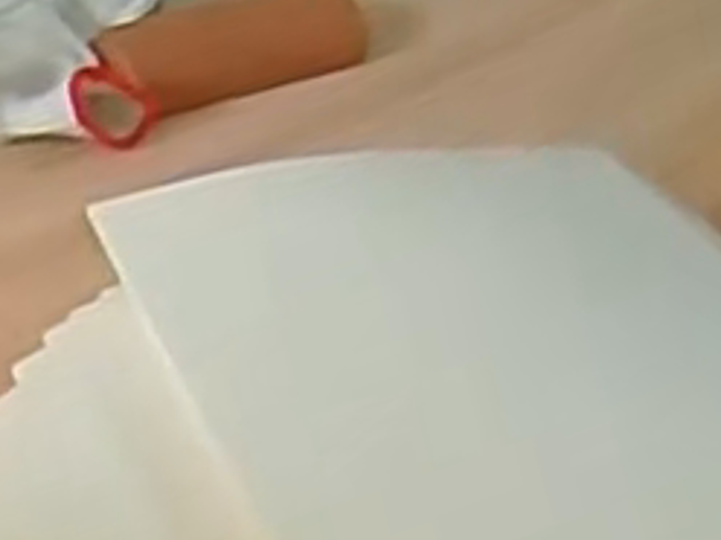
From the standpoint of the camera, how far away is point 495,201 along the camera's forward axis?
2.437 feet

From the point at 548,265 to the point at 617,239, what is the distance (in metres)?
0.030

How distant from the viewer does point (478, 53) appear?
104.6cm

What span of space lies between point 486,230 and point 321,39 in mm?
300

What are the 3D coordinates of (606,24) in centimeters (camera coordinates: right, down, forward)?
(14.8, -14.9, 110.9)

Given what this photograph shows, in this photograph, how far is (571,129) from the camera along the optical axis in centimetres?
98.9

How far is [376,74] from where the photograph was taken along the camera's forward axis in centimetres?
102.5

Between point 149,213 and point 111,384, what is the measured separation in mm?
86

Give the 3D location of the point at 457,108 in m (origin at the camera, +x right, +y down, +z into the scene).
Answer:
(0.053, -0.088, 0.997)

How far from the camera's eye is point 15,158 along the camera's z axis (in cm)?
92.6

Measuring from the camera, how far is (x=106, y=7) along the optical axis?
0.982 meters

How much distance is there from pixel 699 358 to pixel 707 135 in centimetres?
33.4

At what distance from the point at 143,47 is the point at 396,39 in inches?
6.25

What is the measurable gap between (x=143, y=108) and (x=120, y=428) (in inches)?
11.98

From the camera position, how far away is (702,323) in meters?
0.735

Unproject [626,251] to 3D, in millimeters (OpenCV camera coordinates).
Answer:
(106, -8, 743)

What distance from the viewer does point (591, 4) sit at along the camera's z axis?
1.123 metres

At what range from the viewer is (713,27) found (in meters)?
1.073
